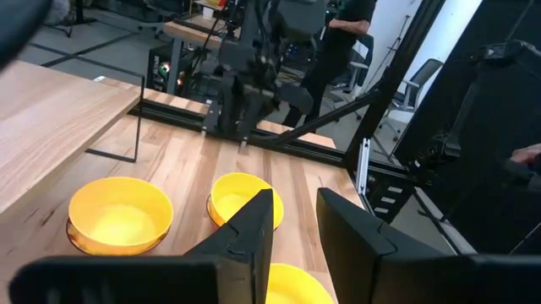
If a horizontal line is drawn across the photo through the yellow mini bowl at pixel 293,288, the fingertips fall above it.
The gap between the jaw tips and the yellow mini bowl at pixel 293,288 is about 28.5cm.
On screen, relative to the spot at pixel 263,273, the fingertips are higher.
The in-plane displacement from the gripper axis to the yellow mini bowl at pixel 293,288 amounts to 1.7cm to the right and 22.6cm down.
